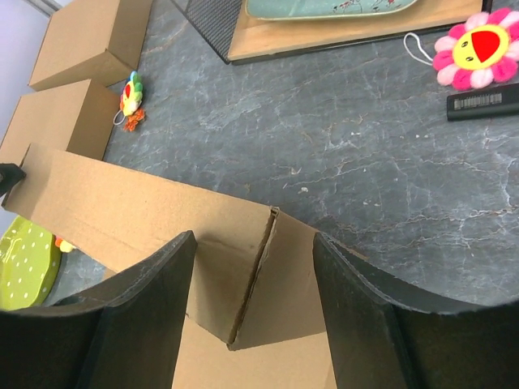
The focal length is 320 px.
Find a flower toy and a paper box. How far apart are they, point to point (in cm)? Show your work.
Flower toy: at (130, 109), depth ~ 51.0 cm
Paper box: at (94, 36), depth ~ 54.5 cm
Gap in the image plane ~ 15.7 cm
Depth gap = 54.5 - 51.0 = 3.5 cm
Distance = sqrt(gap in the image plane**2 + depth gap**2) = sqrt(15.7**2 + 3.5**2) = 16.1 cm
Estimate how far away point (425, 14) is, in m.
0.30
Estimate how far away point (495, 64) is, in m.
0.26
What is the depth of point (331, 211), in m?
0.31
